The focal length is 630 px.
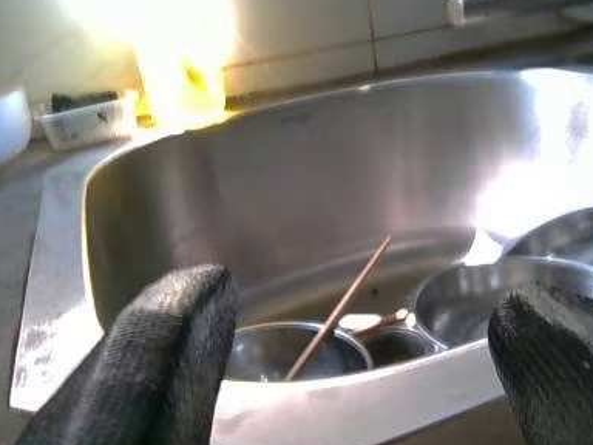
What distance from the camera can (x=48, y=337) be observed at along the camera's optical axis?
0.25 metres

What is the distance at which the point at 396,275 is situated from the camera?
0.65m

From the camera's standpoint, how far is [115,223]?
19.09 inches

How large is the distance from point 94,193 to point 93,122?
0.428ft

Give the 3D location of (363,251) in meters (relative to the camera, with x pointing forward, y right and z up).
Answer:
(0.680, 0.073, -0.032)

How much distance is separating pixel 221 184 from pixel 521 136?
300 millimetres

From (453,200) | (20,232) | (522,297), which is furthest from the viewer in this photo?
(453,200)

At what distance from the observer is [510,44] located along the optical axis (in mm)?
746

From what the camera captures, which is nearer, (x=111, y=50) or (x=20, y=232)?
(x=20, y=232)

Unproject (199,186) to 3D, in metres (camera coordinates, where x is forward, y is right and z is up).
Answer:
(0.605, -0.091, 0.034)

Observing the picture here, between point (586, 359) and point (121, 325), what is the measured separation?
57 mm

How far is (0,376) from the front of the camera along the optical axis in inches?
8.99

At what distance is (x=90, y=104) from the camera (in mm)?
621

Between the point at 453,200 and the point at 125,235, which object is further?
the point at 453,200

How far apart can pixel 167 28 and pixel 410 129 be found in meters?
0.26

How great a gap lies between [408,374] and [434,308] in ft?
1.01

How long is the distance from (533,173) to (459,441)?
51.3 centimetres

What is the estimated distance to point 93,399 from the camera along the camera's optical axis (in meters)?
0.07

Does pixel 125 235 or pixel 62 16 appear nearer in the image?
pixel 125 235

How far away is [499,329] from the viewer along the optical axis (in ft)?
0.34

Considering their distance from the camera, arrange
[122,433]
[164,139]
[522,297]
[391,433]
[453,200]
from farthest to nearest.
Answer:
1. [453,200]
2. [164,139]
3. [391,433]
4. [522,297]
5. [122,433]

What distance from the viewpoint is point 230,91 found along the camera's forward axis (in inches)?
26.86

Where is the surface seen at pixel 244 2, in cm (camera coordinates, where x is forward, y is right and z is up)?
(66.1, -5.3, 22.8)
